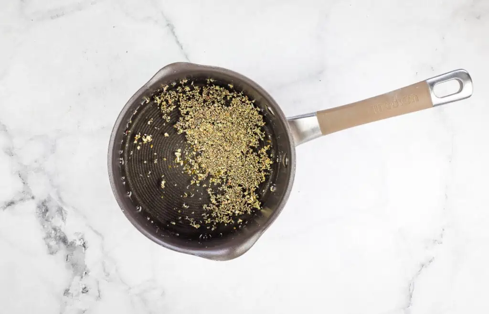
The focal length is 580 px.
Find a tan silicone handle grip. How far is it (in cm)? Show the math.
Location: (375, 108)
Edges: (320, 124), (429, 93)
Size in pixels = √((429 − 320)² + (124 − 93)²) = 113 px
Actual size ≈ 10.9 cm
Depth = focal length × actual size ÷ size in pixels = 580 × 10.9 ÷ 113 = 55.9 cm
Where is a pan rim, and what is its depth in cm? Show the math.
Location: (201, 250)
Edges: (162, 68), (235, 257)
Size in pixels = √((235 − 162)² + (257 − 68)²) = 203 px
Actual size ≈ 18.9 cm
Depth = focal length × actual size ÷ size in pixels = 580 × 18.9 ÷ 203 = 54.0 cm
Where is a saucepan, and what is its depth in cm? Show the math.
Location: (279, 133)
Edges: (115, 192), (470, 82)
Size in pixels = √((470 − 115)² + (192 − 82)²) = 372 px
Actual size ≈ 36.7 cm
Depth = focal length × actual size ÷ size in pixels = 580 × 36.7 ÷ 372 = 57.2 cm
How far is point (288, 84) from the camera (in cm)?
63.6
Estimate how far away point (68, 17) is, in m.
0.624
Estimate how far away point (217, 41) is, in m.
0.630
